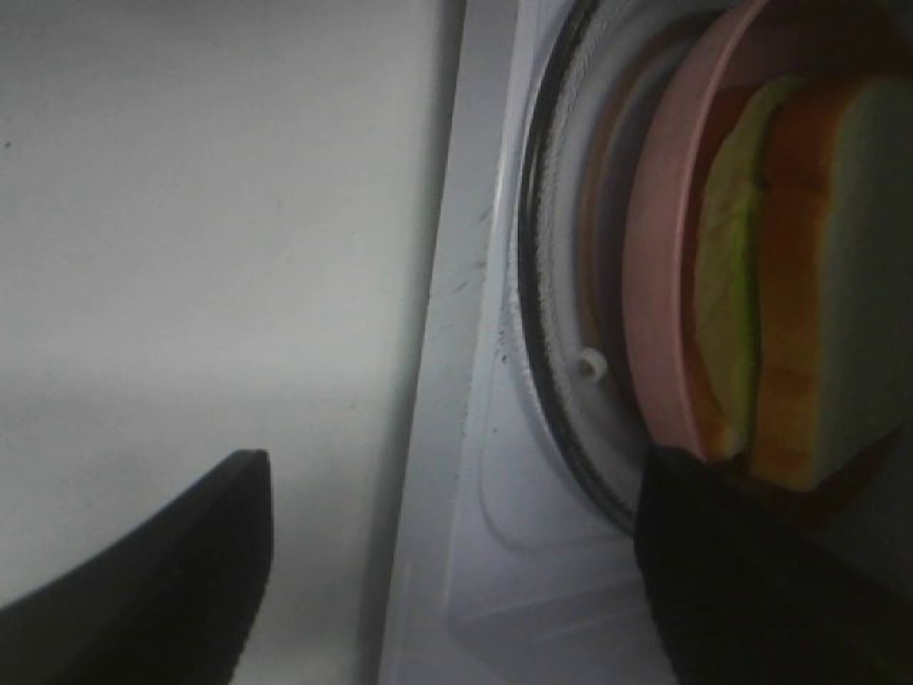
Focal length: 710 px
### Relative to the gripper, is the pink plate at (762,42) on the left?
No

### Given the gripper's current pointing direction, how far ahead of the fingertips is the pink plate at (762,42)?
The pink plate at (762,42) lies ahead of the gripper tips, along the gripper axis, by 179 mm.

